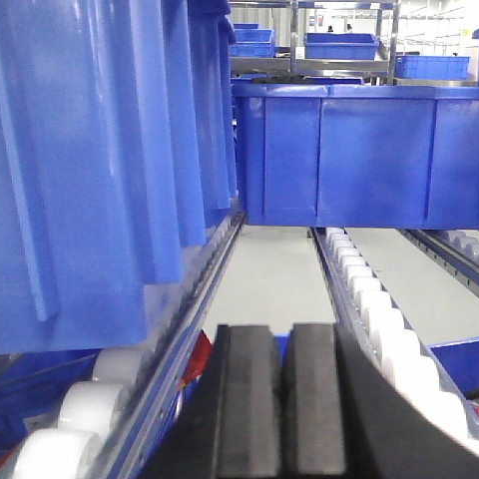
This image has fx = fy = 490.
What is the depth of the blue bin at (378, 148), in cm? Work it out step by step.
Real span ≈ 16.6 cm
Endpoints: (377, 227), (380, 87)
Span in pixels = √((380 - 377)² + (227 - 87)²) = 140 px
Depth = focal length · real span / span in pixels = 490 · 16.6 / 140 = 58.1 cm
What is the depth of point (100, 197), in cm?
20.0
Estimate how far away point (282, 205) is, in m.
0.622
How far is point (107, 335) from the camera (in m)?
0.210
